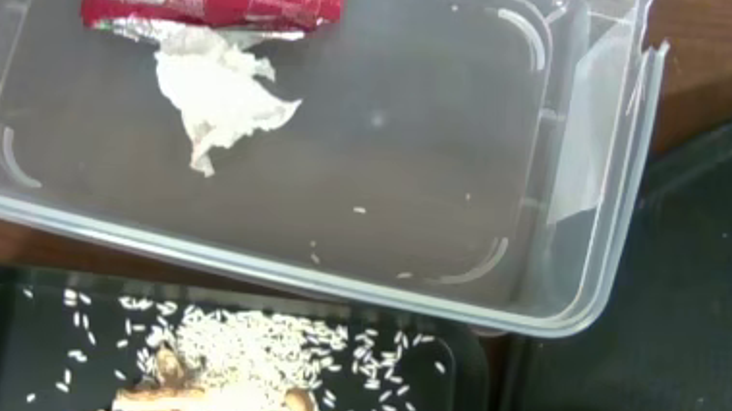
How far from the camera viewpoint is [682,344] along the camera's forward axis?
0.307 metres

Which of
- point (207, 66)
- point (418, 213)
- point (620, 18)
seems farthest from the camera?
point (418, 213)

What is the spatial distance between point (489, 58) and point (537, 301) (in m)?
0.142

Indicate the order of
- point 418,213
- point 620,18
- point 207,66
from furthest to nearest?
point 418,213 > point 207,66 > point 620,18

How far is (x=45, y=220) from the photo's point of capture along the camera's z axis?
0.752 feet

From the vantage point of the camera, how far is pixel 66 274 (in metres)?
0.321

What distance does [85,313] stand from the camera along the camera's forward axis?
12.56 inches

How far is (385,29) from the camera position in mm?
341

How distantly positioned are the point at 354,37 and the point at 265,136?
7.2 centimetres

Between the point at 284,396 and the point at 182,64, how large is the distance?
16.7 centimetres

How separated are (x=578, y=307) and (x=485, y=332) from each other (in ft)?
0.321

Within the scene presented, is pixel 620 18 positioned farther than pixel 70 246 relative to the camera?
No

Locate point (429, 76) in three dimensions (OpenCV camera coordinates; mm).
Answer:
(33, -68, 335)

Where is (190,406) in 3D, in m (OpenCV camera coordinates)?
(-0.087, 0.099, 0.301)

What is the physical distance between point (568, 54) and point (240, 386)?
0.785ft

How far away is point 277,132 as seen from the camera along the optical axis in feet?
1.085

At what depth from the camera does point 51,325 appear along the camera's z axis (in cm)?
31.8

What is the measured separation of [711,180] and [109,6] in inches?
12.92

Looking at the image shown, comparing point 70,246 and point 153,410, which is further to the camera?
point 70,246

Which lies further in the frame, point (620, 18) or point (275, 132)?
point (275, 132)

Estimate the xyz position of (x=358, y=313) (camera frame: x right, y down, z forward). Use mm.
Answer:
(-4, 55, 314)

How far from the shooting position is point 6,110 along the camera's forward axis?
341 millimetres

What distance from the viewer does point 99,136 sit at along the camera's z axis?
33.5 cm
